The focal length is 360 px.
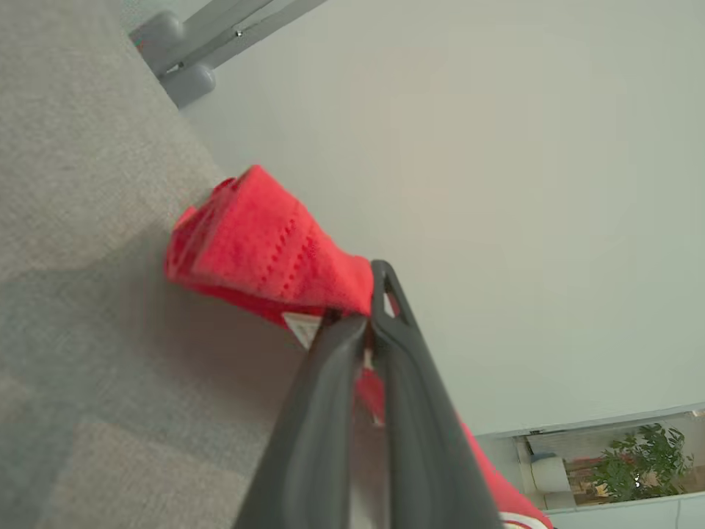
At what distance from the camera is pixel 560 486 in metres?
3.468

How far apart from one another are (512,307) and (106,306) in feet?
1.946

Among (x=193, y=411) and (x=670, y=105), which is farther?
(x=670, y=105)

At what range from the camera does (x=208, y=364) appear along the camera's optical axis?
0.168 meters

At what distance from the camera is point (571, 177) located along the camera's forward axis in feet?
1.536

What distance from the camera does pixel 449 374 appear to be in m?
0.708

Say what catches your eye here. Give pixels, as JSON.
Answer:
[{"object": "red garment", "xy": [255, 238]}]

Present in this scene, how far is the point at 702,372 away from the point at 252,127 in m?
0.854

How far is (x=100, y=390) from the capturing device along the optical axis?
0.121m

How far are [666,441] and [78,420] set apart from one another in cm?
486.3

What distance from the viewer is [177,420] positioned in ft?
0.472

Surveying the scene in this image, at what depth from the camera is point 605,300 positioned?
1.846 ft

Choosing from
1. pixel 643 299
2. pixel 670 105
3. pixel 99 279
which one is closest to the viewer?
pixel 99 279

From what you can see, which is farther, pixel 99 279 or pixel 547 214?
pixel 547 214

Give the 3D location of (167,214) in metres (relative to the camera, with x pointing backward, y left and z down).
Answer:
(-0.172, 0.089, -0.024)

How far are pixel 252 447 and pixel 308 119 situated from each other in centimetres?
41.7

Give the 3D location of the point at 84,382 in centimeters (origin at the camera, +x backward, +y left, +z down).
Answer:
(-11.7, 8.8, 3.9)

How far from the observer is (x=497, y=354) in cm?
66.2
